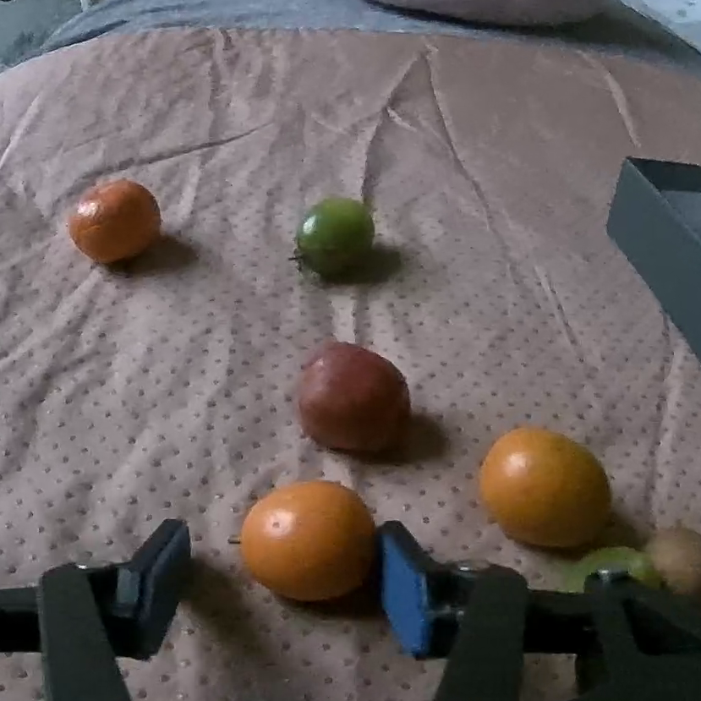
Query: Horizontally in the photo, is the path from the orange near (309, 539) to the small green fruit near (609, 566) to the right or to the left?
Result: right
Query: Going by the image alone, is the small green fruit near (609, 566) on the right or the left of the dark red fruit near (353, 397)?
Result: right
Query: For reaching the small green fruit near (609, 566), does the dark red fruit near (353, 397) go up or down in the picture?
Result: down
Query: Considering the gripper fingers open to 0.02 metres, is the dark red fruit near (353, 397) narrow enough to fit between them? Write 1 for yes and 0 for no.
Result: 0
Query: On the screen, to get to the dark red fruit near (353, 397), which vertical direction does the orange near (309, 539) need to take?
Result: up
